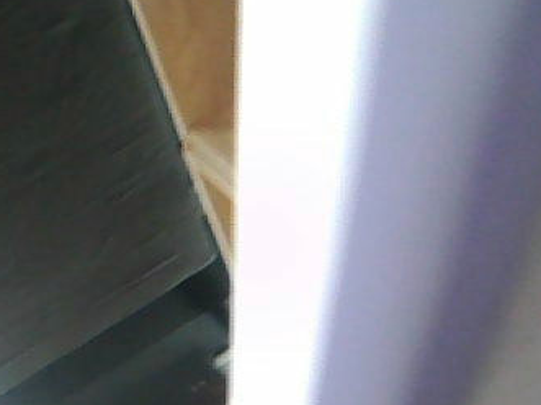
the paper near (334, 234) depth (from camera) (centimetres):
5
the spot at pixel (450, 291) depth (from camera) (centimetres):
8
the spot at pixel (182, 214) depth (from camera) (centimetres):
104
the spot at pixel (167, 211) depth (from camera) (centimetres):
103
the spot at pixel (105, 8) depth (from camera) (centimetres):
94
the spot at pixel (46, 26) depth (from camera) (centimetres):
92
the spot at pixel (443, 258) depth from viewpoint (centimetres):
7
